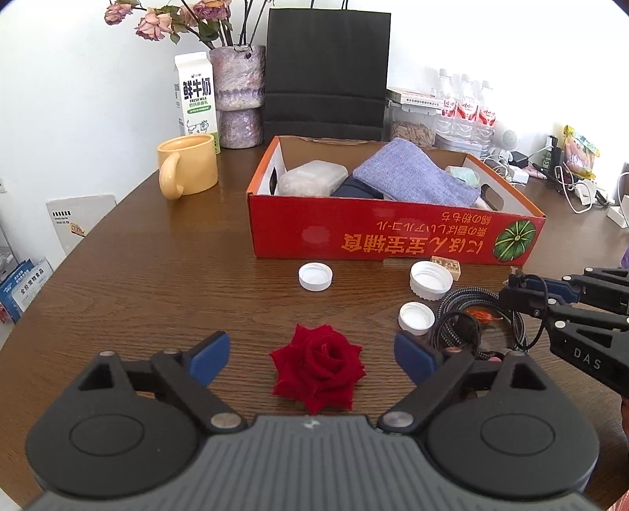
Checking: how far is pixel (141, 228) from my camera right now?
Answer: Maybe 342 mm.
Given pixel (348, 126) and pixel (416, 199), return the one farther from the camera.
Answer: Probably pixel (348, 126).
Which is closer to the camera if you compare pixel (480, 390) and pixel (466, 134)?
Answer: Pixel (480, 390) is in front.
